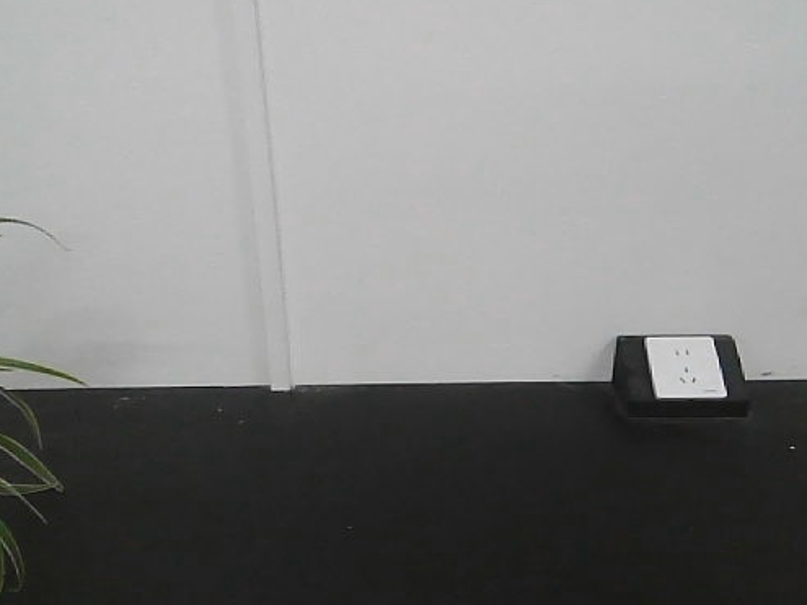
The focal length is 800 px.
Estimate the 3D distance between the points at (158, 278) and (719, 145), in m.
0.69
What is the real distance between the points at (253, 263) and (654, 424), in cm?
52.4
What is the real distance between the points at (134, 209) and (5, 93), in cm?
18.0
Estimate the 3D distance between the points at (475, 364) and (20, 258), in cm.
58.0
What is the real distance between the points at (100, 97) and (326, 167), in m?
0.26
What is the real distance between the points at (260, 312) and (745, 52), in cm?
64.4
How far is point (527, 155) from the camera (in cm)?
93.0
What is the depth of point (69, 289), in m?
1.00
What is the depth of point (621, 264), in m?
0.99
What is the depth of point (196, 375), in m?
1.05
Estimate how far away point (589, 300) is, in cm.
100.5
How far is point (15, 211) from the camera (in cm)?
95.2
